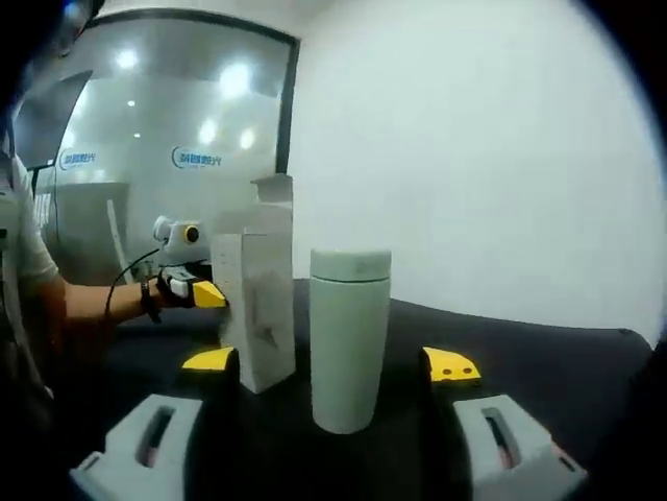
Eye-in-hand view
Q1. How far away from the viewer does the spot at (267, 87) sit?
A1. 0.966 meters

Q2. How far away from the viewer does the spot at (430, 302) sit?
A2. 0.527 meters

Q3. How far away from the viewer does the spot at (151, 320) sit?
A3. 0.329 meters

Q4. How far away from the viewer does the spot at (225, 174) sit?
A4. 0.906 meters

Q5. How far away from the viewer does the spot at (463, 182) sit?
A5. 0.451 meters

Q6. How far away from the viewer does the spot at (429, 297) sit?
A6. 0.530 meters

